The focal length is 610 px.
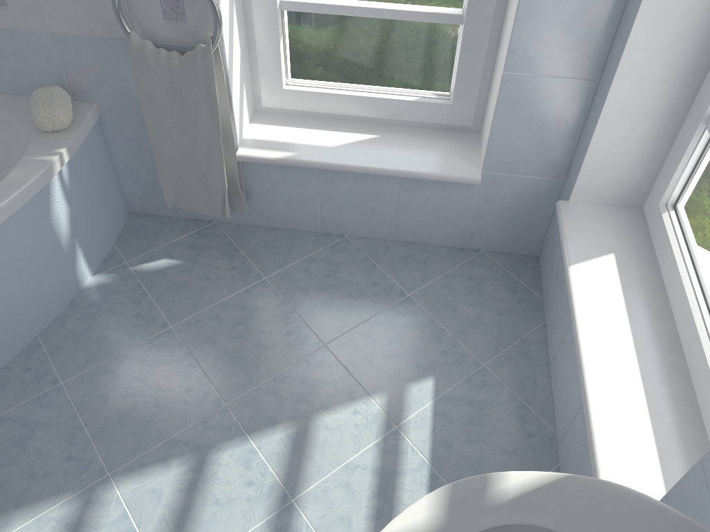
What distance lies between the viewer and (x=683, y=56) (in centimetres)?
144

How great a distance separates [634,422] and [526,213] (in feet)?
2.75

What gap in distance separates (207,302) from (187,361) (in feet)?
0.74

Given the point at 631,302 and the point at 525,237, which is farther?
the point at 525,237

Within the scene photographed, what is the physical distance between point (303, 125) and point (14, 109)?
2.86ft

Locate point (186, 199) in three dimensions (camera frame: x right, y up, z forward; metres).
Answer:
(-0.56, 0.22, 2.04)

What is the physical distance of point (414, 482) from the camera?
1.55 metres

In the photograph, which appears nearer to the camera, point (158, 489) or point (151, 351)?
point (158, 489)

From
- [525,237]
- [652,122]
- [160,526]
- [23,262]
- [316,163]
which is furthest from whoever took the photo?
[525,237]

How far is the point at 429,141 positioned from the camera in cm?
198

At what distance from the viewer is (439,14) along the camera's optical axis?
5.73ft

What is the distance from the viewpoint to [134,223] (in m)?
2.17

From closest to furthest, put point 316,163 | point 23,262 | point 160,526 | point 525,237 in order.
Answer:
point 160,526 → point 23,262 → point 316,163 → point 525,237

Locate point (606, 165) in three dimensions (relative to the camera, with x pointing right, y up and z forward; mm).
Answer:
(690, 277, 1688)

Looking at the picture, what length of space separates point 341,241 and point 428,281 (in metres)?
0.34

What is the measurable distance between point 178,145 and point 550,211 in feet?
3.87

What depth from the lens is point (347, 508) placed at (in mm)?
1502

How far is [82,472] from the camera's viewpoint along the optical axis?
1.55 meters

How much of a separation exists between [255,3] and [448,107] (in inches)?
26.0

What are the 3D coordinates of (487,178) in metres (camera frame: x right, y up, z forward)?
(0.41, 0.27, 1.89)

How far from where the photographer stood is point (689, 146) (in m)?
1.49

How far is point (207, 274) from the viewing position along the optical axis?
79.2 inches

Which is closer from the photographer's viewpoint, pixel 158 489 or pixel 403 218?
pixel 158 489
